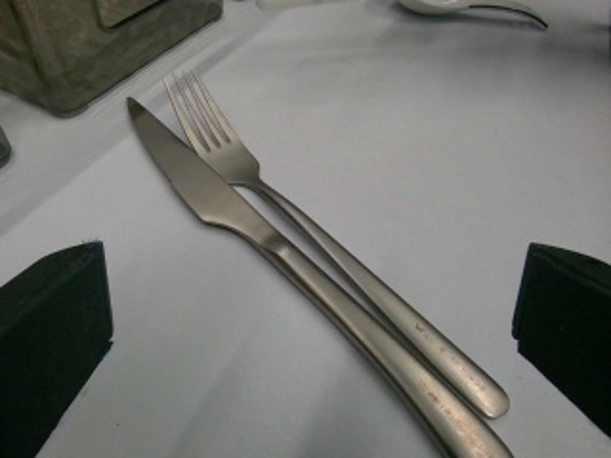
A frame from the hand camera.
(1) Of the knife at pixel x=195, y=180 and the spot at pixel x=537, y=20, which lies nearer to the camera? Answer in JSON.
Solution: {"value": "knife at pixel x=195, y=180"}
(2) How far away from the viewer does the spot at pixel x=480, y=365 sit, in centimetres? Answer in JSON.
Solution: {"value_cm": 15.4}
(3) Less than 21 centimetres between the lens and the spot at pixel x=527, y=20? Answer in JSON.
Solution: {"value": false}
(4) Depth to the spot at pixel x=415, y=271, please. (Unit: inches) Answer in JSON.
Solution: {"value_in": 6.9}
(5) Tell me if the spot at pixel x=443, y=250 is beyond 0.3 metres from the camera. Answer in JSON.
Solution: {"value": false}
